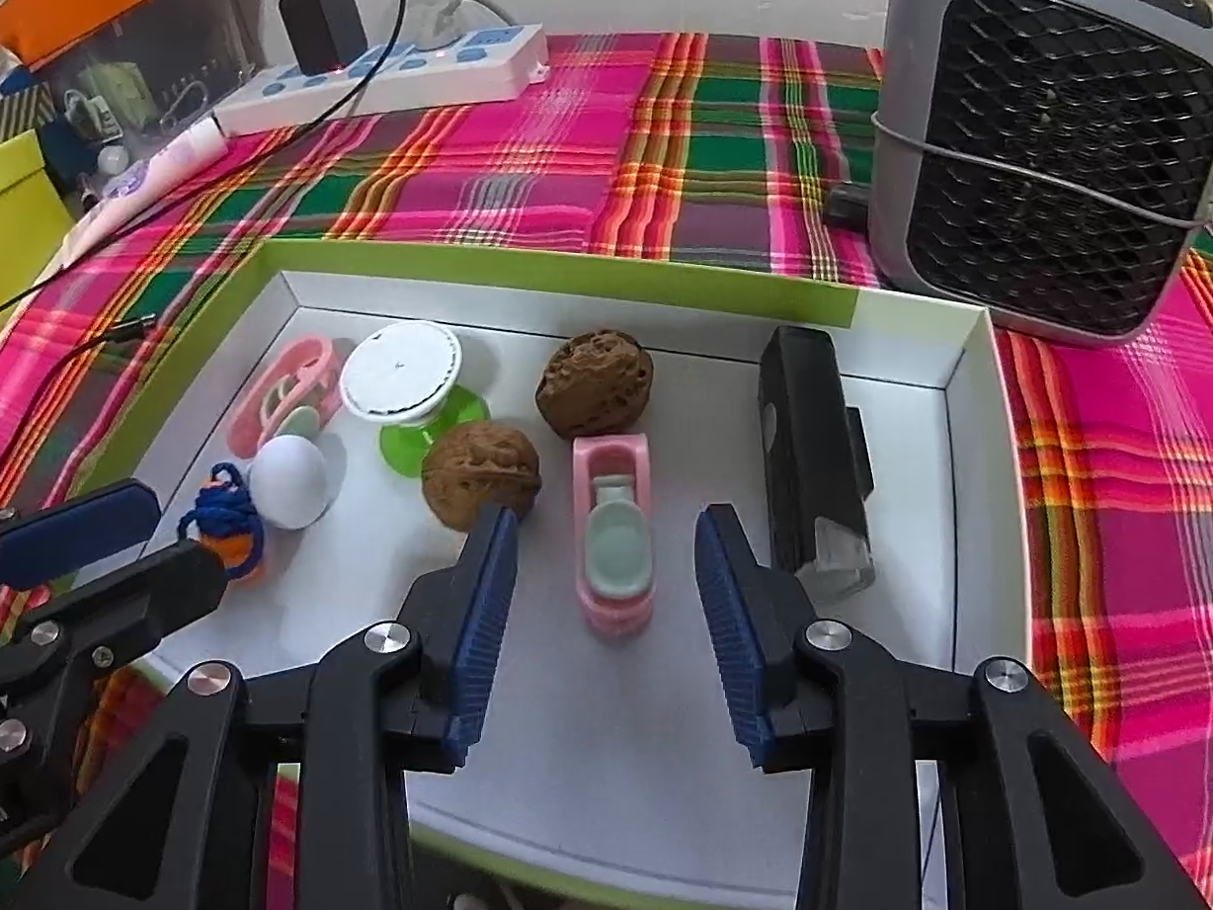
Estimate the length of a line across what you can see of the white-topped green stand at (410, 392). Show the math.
Physical size ≈ 2.8 cm
Edges: (370, 422), (461, 355)
Apparent size = √((461 - 370)² + (422 - 355)²) = 113 px
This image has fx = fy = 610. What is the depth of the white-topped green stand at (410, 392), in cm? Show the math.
Distance from the camera = focal length × physical size / apparent size = 610 × 2.8 / 113 = 15.1 cm
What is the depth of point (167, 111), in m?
0.414
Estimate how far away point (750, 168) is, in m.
0.256
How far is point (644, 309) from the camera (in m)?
0.175
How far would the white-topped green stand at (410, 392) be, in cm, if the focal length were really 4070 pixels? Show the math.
Distance from the camera = focal length × physical size / apparent size = 4070 × 2.8 / 113 = 100.8 cm
